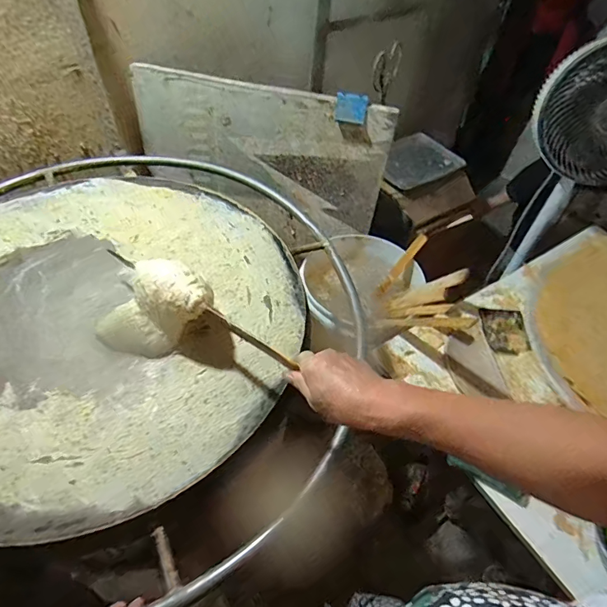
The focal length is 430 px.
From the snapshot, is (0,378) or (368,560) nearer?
(0,378)

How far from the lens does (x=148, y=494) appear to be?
49.1 cm

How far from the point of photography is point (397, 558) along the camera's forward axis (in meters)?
1.209

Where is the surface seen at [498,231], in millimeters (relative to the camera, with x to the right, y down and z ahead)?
(985, -364, 2179)

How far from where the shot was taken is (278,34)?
1.147 meters

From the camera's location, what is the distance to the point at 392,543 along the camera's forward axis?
121.5 centimetres

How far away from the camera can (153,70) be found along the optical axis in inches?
37.54

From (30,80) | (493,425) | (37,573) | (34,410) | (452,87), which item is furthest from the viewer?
(452,87)

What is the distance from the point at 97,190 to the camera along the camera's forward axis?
2.692 feet

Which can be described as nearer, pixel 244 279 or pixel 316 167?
pixel 244 279

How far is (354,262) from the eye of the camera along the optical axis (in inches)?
43.36

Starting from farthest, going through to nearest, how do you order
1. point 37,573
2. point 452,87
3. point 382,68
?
point 452,87, point 37,573, point 382,68

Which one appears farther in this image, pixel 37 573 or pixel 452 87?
pixel 452 87

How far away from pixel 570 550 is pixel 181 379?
61.4 cm

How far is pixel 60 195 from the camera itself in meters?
0.803

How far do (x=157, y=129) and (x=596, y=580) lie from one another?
1188 mm

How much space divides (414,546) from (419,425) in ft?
3.372

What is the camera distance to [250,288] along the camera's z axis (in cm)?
69.3

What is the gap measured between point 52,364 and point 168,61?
785 millimetres

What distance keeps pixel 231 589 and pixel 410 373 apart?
0.830m

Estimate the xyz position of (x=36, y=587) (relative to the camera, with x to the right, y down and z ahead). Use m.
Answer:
(-0.707, 0.753, 1.141)

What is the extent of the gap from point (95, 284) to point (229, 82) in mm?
556

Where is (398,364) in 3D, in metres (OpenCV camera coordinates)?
(0.183, 0.118, 0.828)
